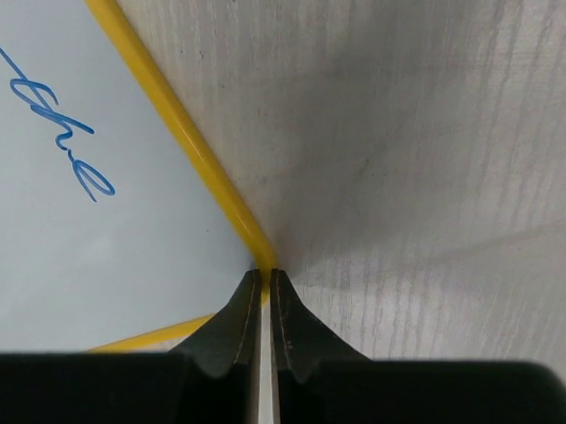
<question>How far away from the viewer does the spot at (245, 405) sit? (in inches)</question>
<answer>2.4</answer>
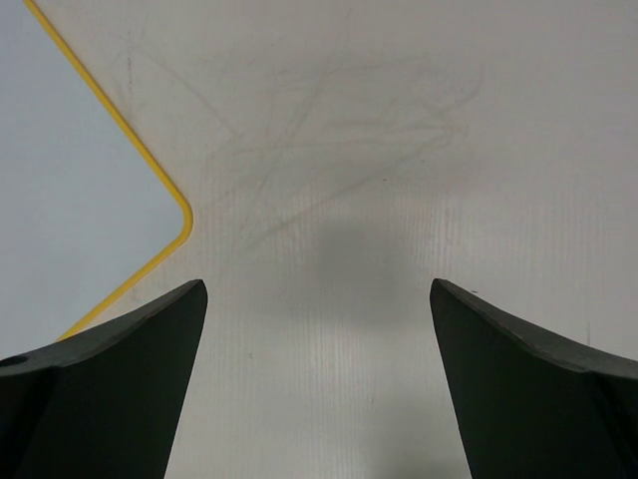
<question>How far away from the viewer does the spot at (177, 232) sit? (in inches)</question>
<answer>12.7</answer>
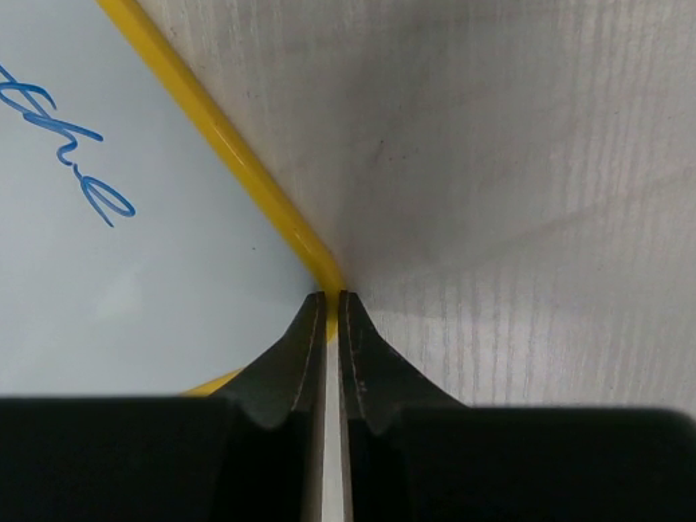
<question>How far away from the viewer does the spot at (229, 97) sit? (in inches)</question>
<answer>5.1</answer>
